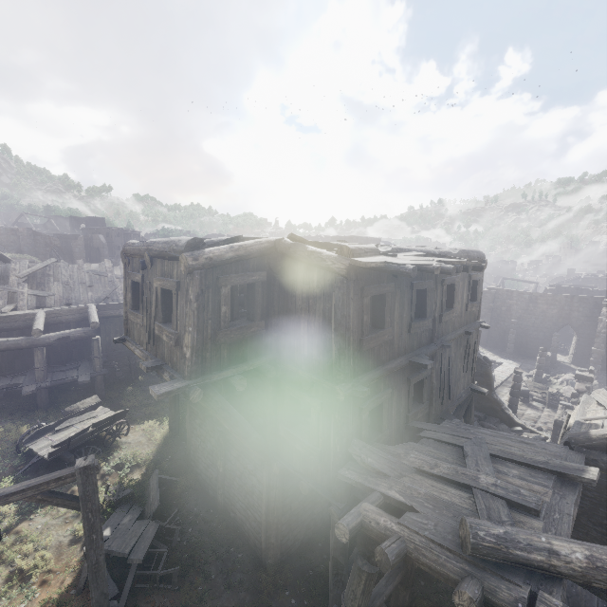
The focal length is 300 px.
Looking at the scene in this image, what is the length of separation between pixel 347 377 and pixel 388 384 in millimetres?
1969

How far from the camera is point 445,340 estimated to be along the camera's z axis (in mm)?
10102

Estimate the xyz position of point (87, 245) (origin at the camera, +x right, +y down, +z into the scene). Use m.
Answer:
(-41.86, -11.32, 58.88)

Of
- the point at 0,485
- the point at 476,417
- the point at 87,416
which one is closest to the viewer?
the point at 0,485

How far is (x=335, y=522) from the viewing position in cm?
679

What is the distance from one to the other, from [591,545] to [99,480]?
13.6 metres

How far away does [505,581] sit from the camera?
12.4 feet

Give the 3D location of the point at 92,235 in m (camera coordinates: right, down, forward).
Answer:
(-38.29, -12.30, 55.06)

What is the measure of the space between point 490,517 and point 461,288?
7.84m

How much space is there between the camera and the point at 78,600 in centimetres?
728

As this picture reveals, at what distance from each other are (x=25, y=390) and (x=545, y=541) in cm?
1886

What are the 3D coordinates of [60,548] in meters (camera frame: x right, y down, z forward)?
(-6.89, 6.94, 8.59)

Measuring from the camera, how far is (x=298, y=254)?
23.7 ft

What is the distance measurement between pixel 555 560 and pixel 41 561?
1166 centimetres

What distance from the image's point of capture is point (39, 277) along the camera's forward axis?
18234 mm

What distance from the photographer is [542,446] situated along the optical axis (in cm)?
686

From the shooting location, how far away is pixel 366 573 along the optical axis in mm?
5137

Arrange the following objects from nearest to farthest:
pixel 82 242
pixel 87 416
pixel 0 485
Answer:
pixel 0 485
pixel 87 416
pixel 82 242

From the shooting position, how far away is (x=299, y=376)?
296 inches

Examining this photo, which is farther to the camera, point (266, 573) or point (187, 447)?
point (187, 447)

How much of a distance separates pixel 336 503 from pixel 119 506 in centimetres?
759

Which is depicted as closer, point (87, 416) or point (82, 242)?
point (87, 416)

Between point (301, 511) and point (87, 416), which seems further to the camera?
point (87, 416)
